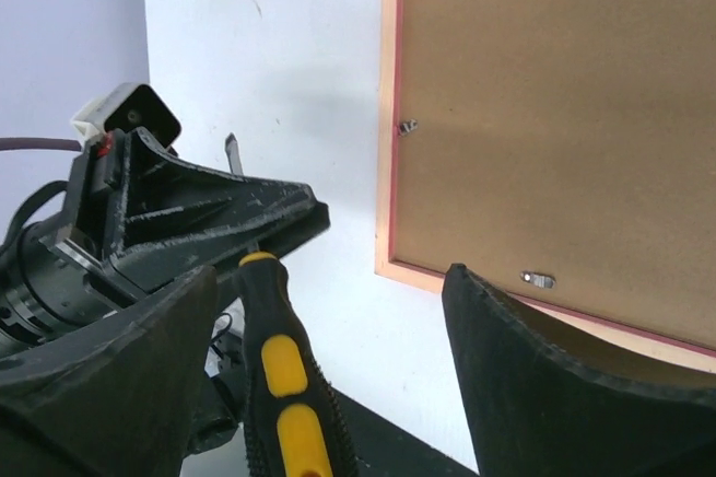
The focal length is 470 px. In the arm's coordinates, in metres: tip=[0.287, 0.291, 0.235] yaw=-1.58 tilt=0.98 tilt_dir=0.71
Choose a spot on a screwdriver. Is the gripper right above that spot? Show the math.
Screwdriver: pixel (297, 439)
Where the gripper would land: (560, 192)
Error right in the picture ≈ 0.019 m, ignoring height (the point only appears left of the landing spot because of the viewpoint)
Error up in the picture ≈ -0.036 m
Picture right, in the arm's axes = (cos(yaw), sin(yaw)) = (cos(-1.58), sin(-1.58)) = (-0.009, -1.000)
Picture up, in the arm's axes = (-sin(yaw), cos(yaw)) = (1.000, -0.009)
Move = error right × picture right + error up × picture up = 0.019 × (-0.009, -1.000) + (-0.036) × (1.000, -0.009) = (-0.036, -0.019) m
New position = tip + move = (0.287, 0.291) + (-0.036, -0.019) = (0.251, 0.272) m
Length of the move = √((-0.036)² + (-0.019)²) = 0.041 m
Lined up (within 0.02 m)? 0.041 ≥ 0.02, so no
